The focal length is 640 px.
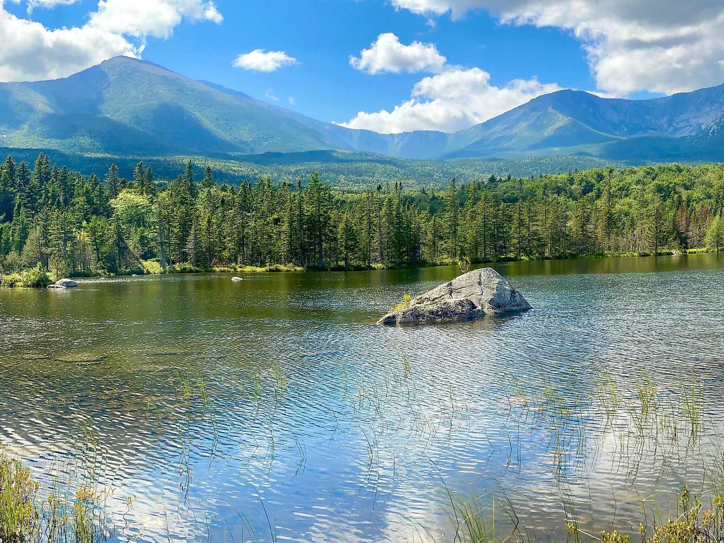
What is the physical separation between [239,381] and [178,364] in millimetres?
4937

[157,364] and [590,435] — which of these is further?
[157,364]

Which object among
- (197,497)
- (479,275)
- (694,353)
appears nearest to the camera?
(197,497)

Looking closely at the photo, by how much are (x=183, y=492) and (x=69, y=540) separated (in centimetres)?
250

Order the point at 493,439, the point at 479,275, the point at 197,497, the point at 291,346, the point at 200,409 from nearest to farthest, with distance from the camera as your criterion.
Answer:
the point at 197,497 → the point at 493,439 → the point at 200,409 → the point at 291,346 → the point at 479,275

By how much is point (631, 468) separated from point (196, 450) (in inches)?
417

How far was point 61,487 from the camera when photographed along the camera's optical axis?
1445 centimetres

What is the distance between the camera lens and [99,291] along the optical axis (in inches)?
2948

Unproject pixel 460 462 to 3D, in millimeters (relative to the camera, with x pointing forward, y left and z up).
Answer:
(14714, -2326, -4464)

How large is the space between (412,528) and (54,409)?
1441 cm

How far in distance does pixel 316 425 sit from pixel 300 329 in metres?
20.6

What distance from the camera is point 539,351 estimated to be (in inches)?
1116

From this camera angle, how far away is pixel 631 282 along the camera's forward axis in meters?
64.8

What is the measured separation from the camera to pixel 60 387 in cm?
2480

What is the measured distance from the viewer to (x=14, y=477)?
1403 centimetres

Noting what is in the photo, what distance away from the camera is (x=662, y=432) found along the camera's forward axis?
619 inches

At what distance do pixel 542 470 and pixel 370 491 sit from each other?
382 centimetres

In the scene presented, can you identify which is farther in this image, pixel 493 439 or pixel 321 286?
pixel 321 286

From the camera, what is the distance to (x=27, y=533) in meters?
12.0

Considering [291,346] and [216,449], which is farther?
[291,346]

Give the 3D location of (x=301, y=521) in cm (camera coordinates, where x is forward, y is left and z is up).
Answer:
(1204, 109, -464)

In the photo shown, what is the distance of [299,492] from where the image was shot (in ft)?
44.3

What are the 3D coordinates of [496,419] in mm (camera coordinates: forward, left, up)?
(17924, -3865, -4261)
